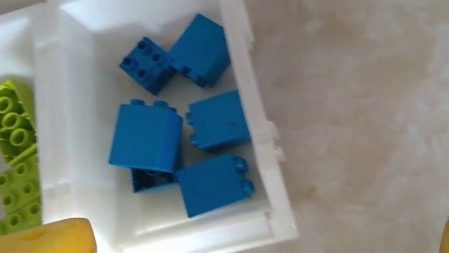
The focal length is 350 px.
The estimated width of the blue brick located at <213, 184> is 4 cm.
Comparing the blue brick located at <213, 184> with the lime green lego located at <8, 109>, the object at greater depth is the lime green lego.
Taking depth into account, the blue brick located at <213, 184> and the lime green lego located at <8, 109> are 18 cm apart.
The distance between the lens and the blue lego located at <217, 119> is 24 cm.
